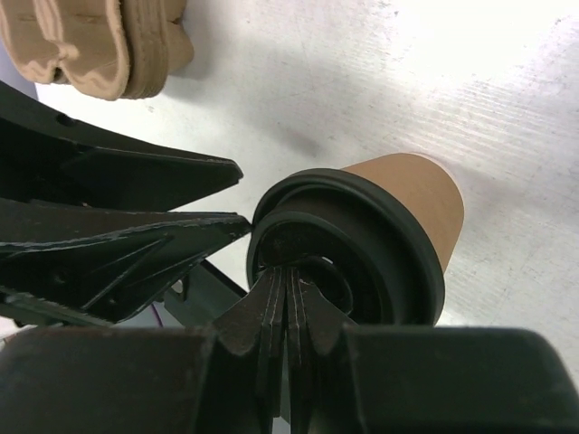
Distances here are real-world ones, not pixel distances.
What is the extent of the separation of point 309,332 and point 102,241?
92 mm

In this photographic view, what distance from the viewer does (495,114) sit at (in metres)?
0.173

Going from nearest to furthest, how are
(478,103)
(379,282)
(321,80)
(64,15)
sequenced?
1. (379,282)
2. (478,103)
3. (321,80)
4. (64,15)

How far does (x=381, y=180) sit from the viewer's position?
147 millimetres

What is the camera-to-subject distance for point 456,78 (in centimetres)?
17.7

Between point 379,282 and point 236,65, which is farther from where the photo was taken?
point 236,65

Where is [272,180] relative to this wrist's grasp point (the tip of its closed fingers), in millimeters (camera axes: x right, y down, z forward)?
(-9, -47, 135)

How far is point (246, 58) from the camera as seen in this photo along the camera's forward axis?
256 millimetres

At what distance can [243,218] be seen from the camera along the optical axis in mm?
161

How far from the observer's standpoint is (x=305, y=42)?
0.222m

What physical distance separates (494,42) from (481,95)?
0.078 feet

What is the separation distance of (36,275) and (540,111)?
0.735 feet

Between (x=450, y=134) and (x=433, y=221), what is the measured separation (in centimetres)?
6.8

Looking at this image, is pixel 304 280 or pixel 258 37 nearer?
pixel 304 280

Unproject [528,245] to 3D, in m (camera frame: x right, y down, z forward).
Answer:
(0.126, 0.016, 0.184)

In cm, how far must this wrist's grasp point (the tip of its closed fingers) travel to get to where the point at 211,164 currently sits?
6.1

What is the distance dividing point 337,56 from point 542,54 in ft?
0.339

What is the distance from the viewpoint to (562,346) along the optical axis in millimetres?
192

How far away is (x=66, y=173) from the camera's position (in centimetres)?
16.1

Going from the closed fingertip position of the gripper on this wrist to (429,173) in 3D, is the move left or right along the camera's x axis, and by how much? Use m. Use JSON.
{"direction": "right", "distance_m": 0.075}

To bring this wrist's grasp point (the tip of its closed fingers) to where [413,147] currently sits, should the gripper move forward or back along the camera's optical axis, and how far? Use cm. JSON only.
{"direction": "forward", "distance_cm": 5.5}

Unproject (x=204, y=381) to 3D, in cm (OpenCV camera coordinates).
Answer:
(-0.8, 1.7, 3.6)

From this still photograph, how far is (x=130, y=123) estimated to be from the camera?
15.33 inches

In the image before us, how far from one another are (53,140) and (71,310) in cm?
7.1

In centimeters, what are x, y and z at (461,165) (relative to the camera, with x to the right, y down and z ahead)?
(9.4, -2.7, 19.1)

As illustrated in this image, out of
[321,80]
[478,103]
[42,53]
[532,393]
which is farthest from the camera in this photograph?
[42,53]

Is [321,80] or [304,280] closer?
[304,280]
